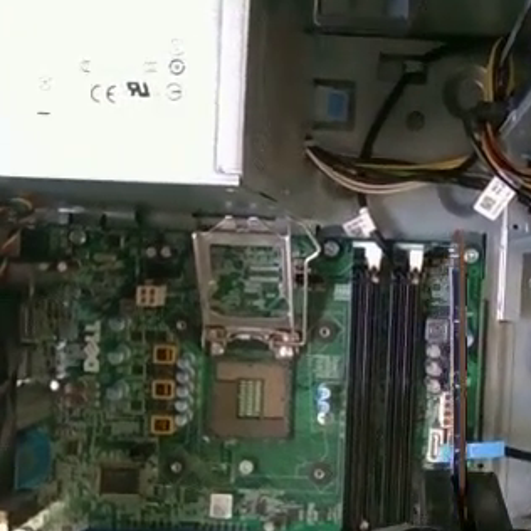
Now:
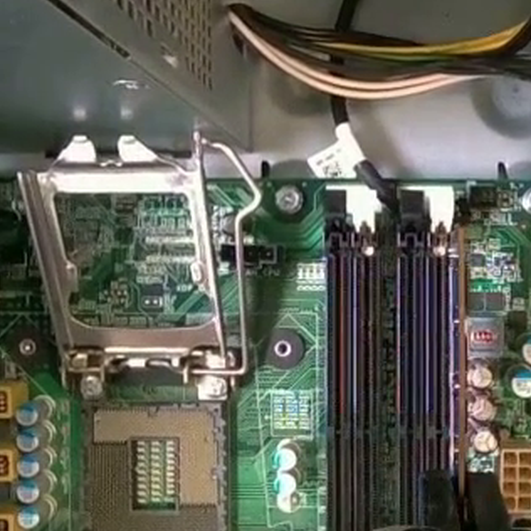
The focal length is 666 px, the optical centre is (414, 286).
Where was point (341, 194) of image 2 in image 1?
[362, 249]
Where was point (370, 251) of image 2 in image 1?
[376, 280]
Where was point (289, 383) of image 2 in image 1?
[327, 352]
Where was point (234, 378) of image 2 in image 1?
[297, 347]
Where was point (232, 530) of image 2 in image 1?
[291, 432]
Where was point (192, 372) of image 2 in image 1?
[274, 343]
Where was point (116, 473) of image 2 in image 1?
[228, 397]
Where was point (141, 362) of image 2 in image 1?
[247, 336]
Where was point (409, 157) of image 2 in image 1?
[400, 226]
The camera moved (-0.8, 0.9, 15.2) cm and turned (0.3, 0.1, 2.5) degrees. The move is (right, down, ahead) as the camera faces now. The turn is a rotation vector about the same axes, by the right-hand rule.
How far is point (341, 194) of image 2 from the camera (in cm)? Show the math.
Match in image 1: (362, 249)
Lens distortion: small
With the camera's turn undone = (362, 249) rotated by (-0.3, -0.1, -2.5) degrees = (359, 255)
Parallax in y = 255 - 194 = 61 px
Pixels from centre = 255 - 286 = -31 px
Depth = (focal length · move down - pixels from centre · move ahead) / parallax = (666 · 0.9 - (-31) · 15.2) / 61 = (599.4 - (-471.2)) / 61 = 1070.6 / 61 = 17.6 cm
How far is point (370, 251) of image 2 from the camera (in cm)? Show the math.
Match in image 1: (376, 280)
Lens distortion: small
With the camera's turn undone = (376, 280) rotated by (-0.3, -0.1, -2.5) degrees = (375, 285)
Parallax in y = 285 - 251 = 34 px
Pixels from centre = 285 - 286 = -1 px
Depth = (focal length · move down - pixels from centre · move ahead) / parallax = (666 · 0.9 - (-1) · 15.2) / 34 = (599.4 - (-15.2)) / 34 = 614.6 / 34 = 18.1 cm
